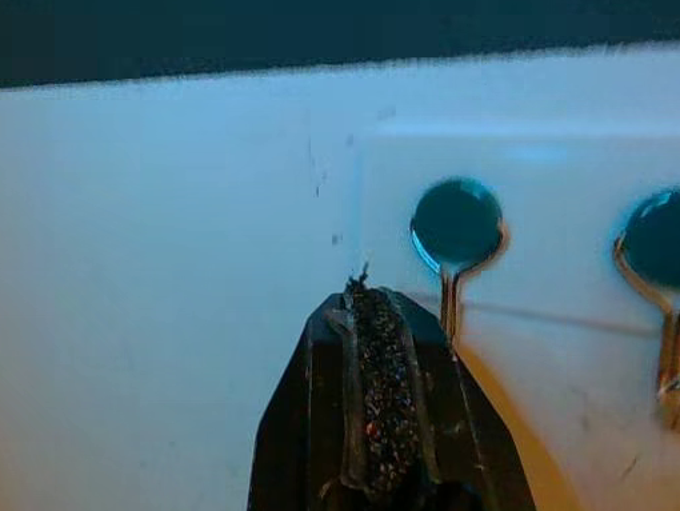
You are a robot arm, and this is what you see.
range to the spot at pixel <471, 67>:
126 mm
far object the spot at pixel <418, 336> vs the spot at pixel <586, 503>:
the spot at pixel <586, 503>
distance from the spot at pixel <671, 86> to the spot at pixel <586, 503>:
86 mm
the spot at pixel <372, 415> distance from viewpoint:
74 mm
farther from lens, the spot at pixel <359, 83> or the spot at pixel <619, 300>:
the spot at pixel <359, 83>
the spot at pixel <671, 86> camera distance:
108 mm
